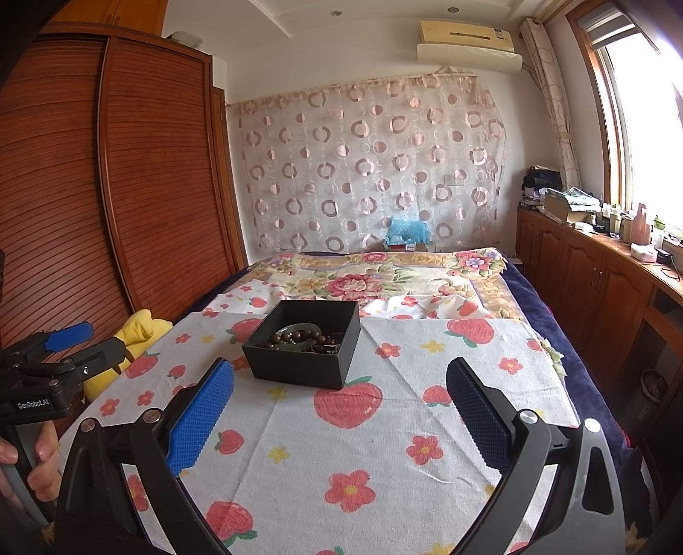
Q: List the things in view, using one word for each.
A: Box, beads, bed, wardrobe, curtain, window, cabinets, gripper, hand, bottles
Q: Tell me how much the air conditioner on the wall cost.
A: Can't tell from the photo.
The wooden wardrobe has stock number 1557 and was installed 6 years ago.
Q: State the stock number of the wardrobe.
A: Stock number 1557
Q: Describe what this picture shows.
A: A bedroom seen from a gripper, with an open black box of beaded items on a bed covered in strawberry and flower print fabric, wooden wardrobe doors on the left, and a window above wooden cabinets on the right.
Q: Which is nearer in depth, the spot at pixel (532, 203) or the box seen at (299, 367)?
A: The box seen at (299, 367).
